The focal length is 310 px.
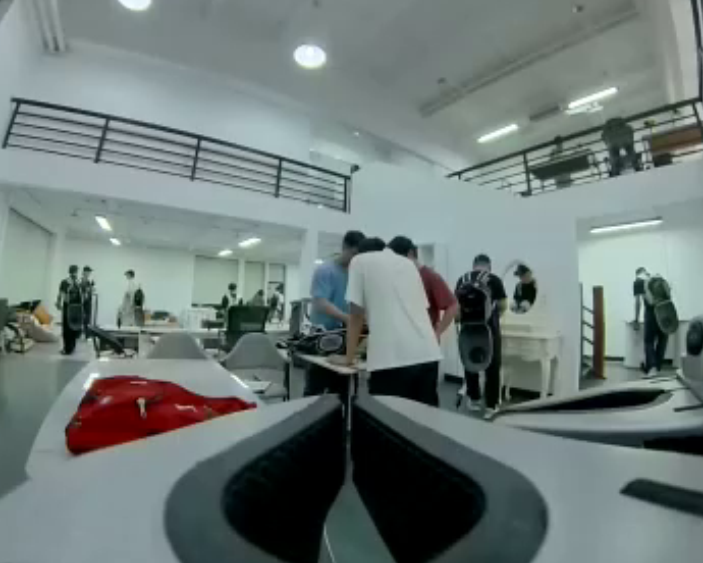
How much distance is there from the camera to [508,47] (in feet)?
13.259

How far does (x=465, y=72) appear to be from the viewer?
4699 millimetres

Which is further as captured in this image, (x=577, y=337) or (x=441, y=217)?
(x=441, y=217)

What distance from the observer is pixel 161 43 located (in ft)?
11.438

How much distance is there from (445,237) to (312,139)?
11.143 ft

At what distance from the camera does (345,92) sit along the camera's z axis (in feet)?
17.177

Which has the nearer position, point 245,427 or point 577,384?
point 245,427

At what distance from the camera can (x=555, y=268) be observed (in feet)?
9.681

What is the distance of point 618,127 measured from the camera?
3.264 metres

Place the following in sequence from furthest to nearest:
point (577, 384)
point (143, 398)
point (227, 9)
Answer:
point (227, 9) → point (577, 384) → point (143, 398)

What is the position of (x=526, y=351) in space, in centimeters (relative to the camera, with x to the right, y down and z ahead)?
(170.4, 71.2, 278.1)

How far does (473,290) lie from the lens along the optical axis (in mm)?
2420

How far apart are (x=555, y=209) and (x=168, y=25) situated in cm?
590.4

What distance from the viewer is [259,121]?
4.801 m

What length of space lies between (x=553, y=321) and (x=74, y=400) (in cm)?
365.2

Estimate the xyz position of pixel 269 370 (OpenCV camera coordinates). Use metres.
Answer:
(-0.626, 0.695, 2.318)

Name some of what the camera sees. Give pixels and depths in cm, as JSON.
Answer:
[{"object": "red bag", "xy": [155, 406], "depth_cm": 61.1}]

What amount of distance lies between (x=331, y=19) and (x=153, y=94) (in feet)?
9.898
